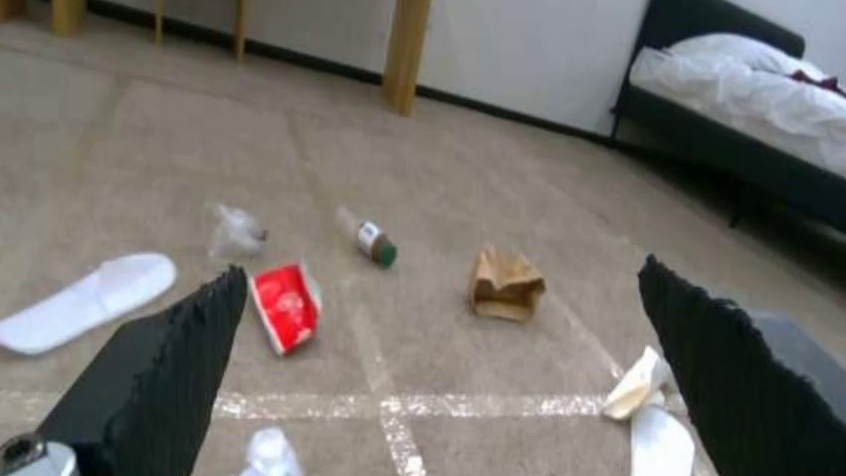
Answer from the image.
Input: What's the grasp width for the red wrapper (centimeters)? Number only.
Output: 10.0
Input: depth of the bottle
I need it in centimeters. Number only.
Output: 109.9
